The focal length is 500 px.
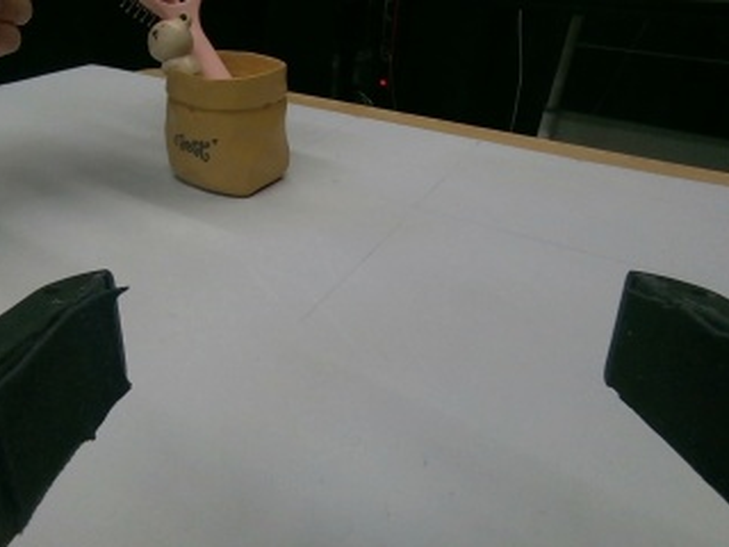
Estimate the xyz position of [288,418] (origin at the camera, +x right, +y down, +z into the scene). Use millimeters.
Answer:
(-28, 53, 180)

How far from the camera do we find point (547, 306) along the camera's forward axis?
24.5cm

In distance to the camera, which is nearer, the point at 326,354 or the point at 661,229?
the point at 326,354

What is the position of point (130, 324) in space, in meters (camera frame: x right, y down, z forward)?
(-0.105, 0.023, 0.215)

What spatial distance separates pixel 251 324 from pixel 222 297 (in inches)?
1.03

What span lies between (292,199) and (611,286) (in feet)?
0.630

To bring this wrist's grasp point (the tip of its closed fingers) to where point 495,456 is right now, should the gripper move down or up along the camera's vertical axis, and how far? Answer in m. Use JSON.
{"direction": "down", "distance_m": 0.056}

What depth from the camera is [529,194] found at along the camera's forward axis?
0.349m

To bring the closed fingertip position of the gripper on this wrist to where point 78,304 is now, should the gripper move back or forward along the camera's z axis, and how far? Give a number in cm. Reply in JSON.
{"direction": "back", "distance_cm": 4.3}

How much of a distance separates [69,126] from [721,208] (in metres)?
0.510

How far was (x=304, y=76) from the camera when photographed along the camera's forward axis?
61.46 inches

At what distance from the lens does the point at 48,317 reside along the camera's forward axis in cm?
6.5

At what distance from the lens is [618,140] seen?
1574mm

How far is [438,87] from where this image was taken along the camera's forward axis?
1.765m

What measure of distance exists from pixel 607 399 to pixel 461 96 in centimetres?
166.8

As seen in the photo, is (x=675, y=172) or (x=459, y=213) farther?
(x=675, y=172)

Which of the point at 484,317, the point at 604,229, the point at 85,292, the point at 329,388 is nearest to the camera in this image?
the point at 85,292

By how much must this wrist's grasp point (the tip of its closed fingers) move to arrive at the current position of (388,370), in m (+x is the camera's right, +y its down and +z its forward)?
(0.010, 0.033, 0.091)

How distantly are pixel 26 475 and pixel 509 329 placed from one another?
202 mm

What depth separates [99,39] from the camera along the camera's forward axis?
3.859 feet

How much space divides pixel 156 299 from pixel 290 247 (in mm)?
79

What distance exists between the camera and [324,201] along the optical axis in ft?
1.068

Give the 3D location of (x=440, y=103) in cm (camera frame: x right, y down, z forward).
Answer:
(26.6, -60.2, 178.2)

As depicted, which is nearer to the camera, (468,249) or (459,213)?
(468,249)

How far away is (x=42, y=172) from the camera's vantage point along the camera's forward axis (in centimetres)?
33.9

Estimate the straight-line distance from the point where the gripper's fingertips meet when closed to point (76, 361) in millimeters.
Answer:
61

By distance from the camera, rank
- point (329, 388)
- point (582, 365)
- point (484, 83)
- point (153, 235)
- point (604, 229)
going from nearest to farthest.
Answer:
point (329, 388)
point (582, 365)
point (153, 235)
point (604, 229)
point (484, 83)
